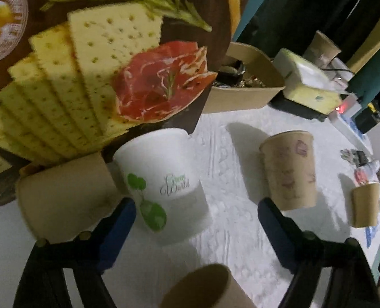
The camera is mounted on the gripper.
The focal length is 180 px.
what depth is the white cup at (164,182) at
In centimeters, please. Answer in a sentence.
Measured from the camera, the white cup at (164,182) is 12.6 cm away.
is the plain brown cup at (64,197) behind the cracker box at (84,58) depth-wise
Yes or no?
yes
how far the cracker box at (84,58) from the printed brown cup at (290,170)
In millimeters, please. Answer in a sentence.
The direct distance between the cracker box at (84,58) and the printed brown cup at (290,170) works out to 197 mm.
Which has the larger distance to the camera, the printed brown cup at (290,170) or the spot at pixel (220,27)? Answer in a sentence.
Seen from the camera, of the printed brown cup at (290,170) and the spot at pixel (220,27) the further one is the printed brown cup at (290,170).
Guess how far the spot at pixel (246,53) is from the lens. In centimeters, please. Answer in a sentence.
From where the picture was taken, the spot at pixel (246,53) is about 26.0 cm away.
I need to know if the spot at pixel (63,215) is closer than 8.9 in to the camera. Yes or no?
yes
